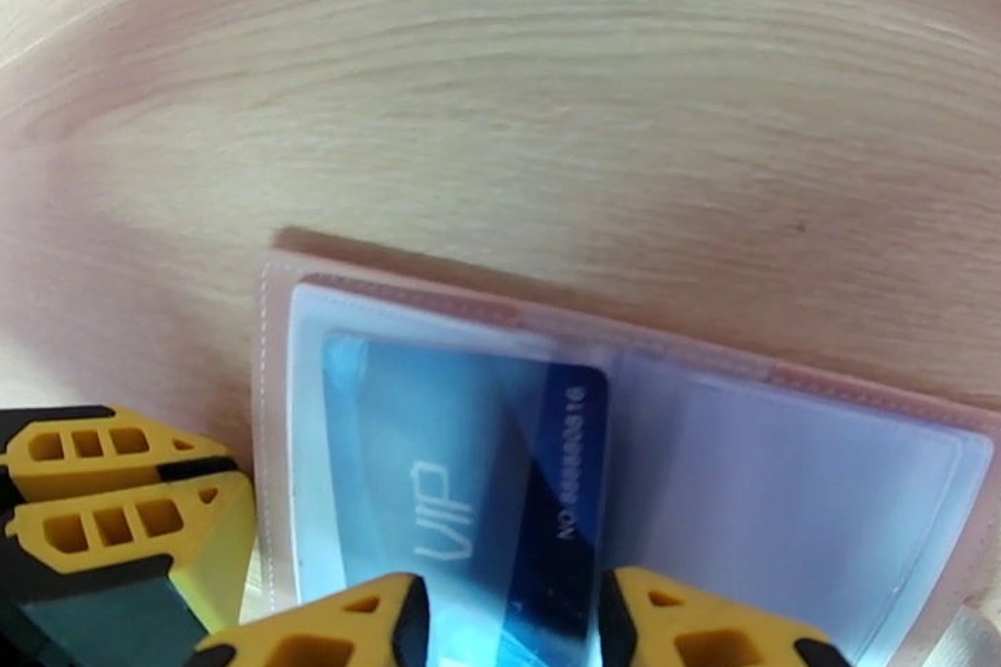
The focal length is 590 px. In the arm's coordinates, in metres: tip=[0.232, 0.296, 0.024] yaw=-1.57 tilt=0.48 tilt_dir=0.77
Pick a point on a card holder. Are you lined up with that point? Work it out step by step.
Card holder: at (795, 493)
Where the gripper would land: (533, 575)
Gap right in the picture: about 0.045 m
Gap up in the picture: about 0.016 m
Picture right, in the arm's axes = (cos(yaw), sin(yaw)) = (cos(-1.57), sin(-1.57)) = (0.001, -1.000)
Picture up, in the arm's axes = (-sin(yaw), cos(yaw)) = (1.000, 0.001)
Move = gap right * picture right + gap up * picture up = 0.045 * (0.001, -1.000) + 0.016 * (1.000, 0.001) = (0.016, -0.045) m
Target = tip + move = (0.232, 0.296) + (0.016, -0.045) = (0.248, 0.251) m
Distance to move = sqrt(0.016^2 + (-0.045)^2) = 0.048 m
Lined up (within 0.02 m)? 0.048 >= 0.02, so no
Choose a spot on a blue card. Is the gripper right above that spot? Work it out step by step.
Blue card: at (489, 479)
Where the gripper would land: (533, 575)
Gap right in the picture: about -0.008 m
Gap up in the picture: about 0.018 m
Picture right, in the arm's axes = (cos(yaw), sin(yaw)) = (cos(-1.57), sin(-1.57)) = (0.001, -1.000)
Picture up, in the arm's axes = (-sin(yaw), cos(yaw)) = (1.000, 0.001)
Move = gap right * picture right + gap up * picture up = -0.008 * (0.001, -1.000) + 0.018 * (1.000, 0.001) = (0.018, 0.008) m
Target = tip + move = (0.232, 0.296) + (0.018, 0.008) = (0.250, 0.304) m
Distance to move = sqrt(0.018^2 + 0.008^2) = 0.01970 m
Lined up (within 0.02 m)? 0.01970 < 0.02, so yes
